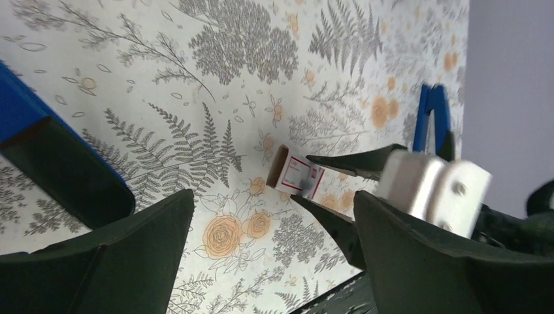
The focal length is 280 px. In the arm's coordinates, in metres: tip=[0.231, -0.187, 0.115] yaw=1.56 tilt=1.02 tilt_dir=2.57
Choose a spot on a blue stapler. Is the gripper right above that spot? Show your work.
Blue stapler: pixel (43, 147)
Where the gripper would land: (188, 176)
Gap right in the picture ≈ -0.093 m
Gap up in the picture ≈ 0.025 m
Picture right, in the arm's axes = (cos(yaw), sin(yaw)) = (cos(1.56), sin(1.56)) = (0.011, 1.000)
Picture up, in the arm's axes = (-sin(yaw), cos(yaw)) = (-1.000, 0.011)
Move = gap right * picture right + gap up * picture up = -0.093 * (0.011, 1.000) + 0.025 * (-1.000, 0.011) = (-0.026, -0.093) m
Target = tip + move = (0.231, -0.187) + (-0.026, -0.093) = (0.205, -0.280) m
Length of the move = sqrt((-0.026)^2 + (-0.093)^2) = 0.097 m
Lined up (within 0.02 m)? 0.097 >= 0.02, so no
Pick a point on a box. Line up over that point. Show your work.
Box: pixel (294, 176)
Where the gripper would land: (188, 176)
Gap right in the picture ≈ 0.092 m
Gap up in the picture ≈ -0.004 m
Picture right, in the arm's axes = (cos(yaw), sin(yaw)) = (cos(1.56), sin(1.56)) = (0.011, 1.000)
Picture up, in the arm's axes = (-sin(yaw), cos(yaw)) = (-1.000, 0.011)
Move = gap right * picture right + gap up * picture up = 0.092 * (0.011, 1.000) + (-0.004) * (-1.000, 0.011) = (0.005, 0.092) m
Target = tip + move = (0.231, -0.187) + (0.005, 0.092) = (0.236, -0.095) m
Length of the move = sqrt(0.005^2 + 0.092^2) = 0.092 m
Already lined up (within 0.02 m)? 0.092 >= 0.02, so no
